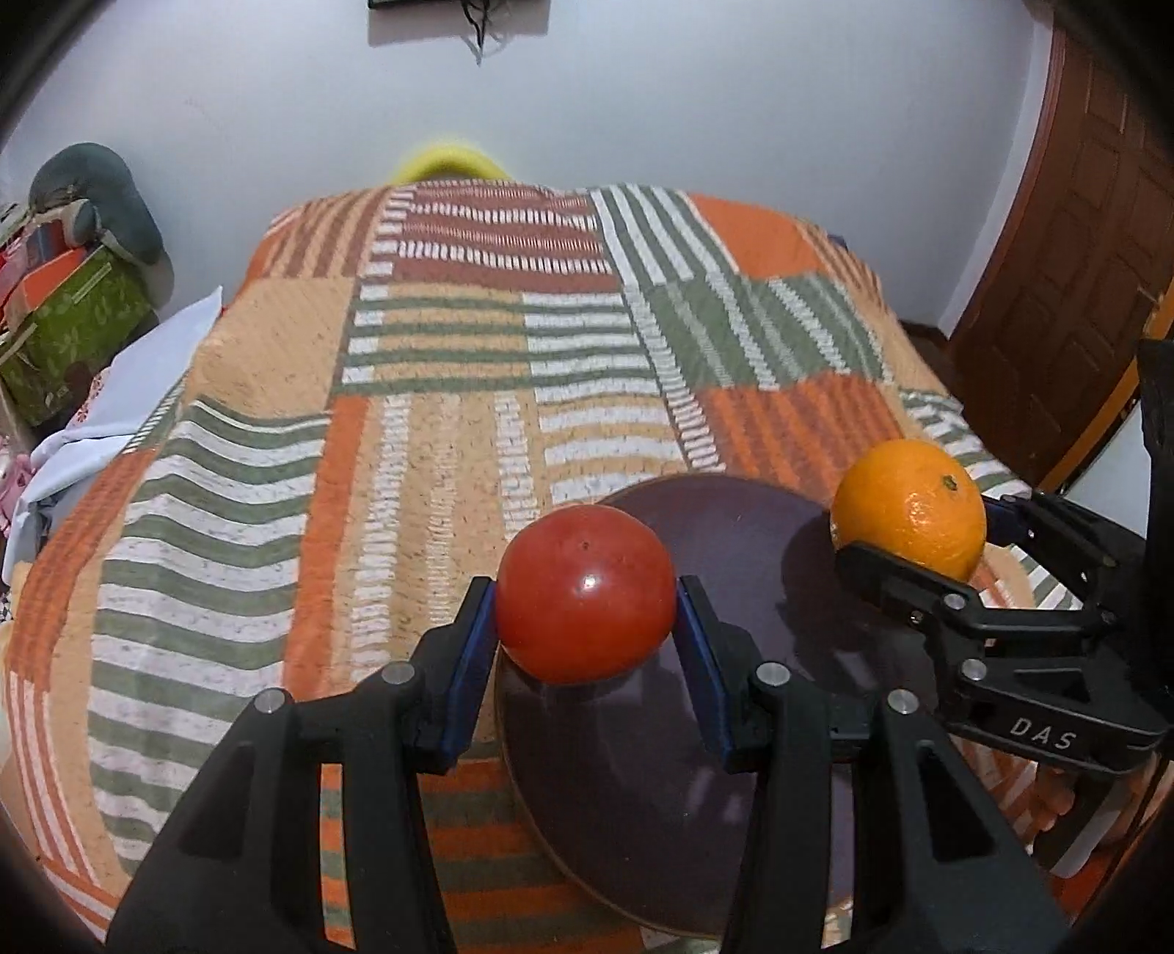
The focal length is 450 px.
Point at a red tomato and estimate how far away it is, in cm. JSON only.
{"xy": [585, 593], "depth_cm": 10.1}
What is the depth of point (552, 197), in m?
0.398
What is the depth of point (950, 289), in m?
1.441
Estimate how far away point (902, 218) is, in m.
1.155
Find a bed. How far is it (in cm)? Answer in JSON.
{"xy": [456, 412], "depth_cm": 24.3}
